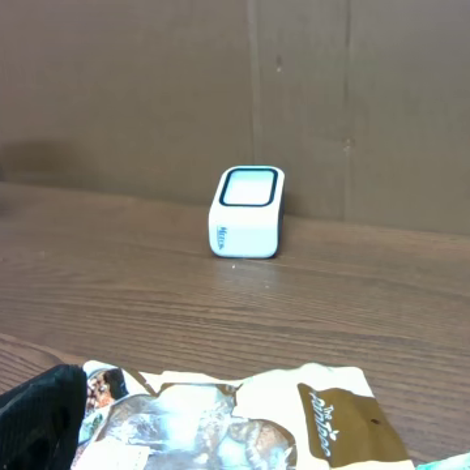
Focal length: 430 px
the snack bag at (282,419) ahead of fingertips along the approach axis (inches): 5.2
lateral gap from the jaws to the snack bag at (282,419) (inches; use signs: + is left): 0.3
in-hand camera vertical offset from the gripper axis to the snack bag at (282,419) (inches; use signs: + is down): 6.2
